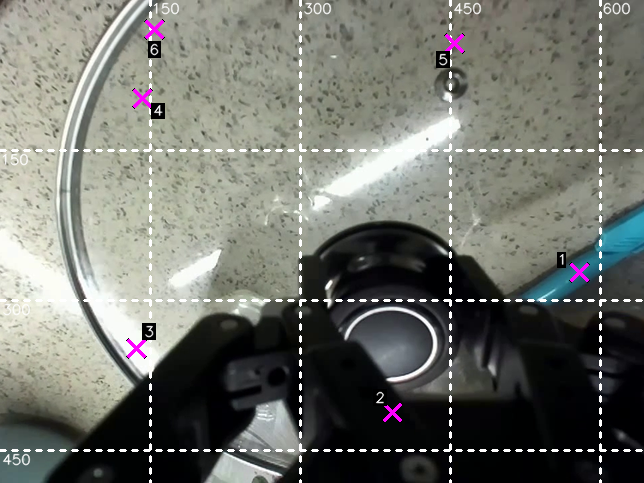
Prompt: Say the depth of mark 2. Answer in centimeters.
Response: Depth: 8.3 cm.

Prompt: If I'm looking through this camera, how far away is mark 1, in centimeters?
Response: Approximately 32.7 cm.

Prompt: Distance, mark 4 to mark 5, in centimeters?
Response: Around 17.8 cm.

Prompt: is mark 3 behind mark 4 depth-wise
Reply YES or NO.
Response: YES

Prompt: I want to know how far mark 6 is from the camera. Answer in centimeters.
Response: Estimated at 26.3 cm.

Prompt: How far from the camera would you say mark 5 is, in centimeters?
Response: Depth: 25.6 cm.

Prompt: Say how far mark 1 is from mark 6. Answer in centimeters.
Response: 29.7 cm

